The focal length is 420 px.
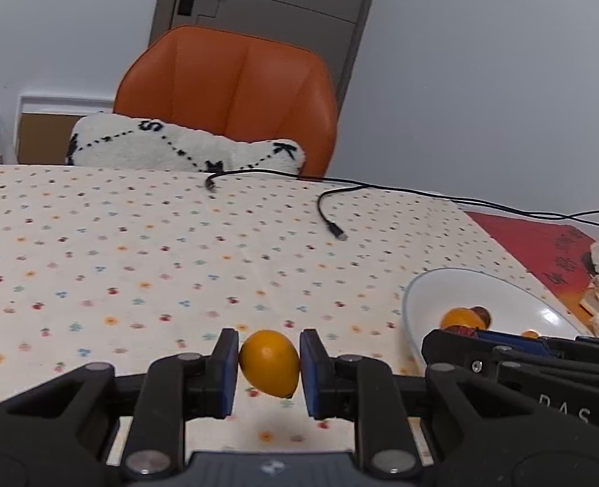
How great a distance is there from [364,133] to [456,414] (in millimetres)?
1720

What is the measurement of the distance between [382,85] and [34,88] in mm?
1392

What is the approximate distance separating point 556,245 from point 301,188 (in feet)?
1.64

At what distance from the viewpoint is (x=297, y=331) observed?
0.30 m

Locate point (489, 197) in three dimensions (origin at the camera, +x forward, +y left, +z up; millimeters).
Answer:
(1139, -561, 133)

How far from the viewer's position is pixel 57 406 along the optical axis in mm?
80

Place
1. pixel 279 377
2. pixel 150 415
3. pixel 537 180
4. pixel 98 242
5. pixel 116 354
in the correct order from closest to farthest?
pixel 150 415
pixel 279 377
pixel 116 354
pixel 98 242
pixel 537 180

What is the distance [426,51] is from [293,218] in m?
1.22

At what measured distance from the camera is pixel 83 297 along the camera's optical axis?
26.5 centimetres

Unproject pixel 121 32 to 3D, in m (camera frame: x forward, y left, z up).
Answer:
(1.353, 0.670, 0.809)

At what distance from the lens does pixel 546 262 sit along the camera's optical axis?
57.9 centimetres

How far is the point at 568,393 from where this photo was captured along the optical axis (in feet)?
0.37

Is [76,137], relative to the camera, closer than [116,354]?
No

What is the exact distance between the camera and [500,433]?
0.06 meters

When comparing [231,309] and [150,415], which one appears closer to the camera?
[150,415]

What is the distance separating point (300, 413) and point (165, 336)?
99 mm

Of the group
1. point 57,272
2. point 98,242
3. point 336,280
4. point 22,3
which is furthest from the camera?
point 22,3

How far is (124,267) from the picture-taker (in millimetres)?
308

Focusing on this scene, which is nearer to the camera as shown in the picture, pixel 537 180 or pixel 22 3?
pixel 537 180

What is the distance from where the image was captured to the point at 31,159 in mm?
1347

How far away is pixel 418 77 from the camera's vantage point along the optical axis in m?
1.41

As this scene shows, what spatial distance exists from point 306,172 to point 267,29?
3.359 ft

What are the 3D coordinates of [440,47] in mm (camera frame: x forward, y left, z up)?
(1295, -503, 679)
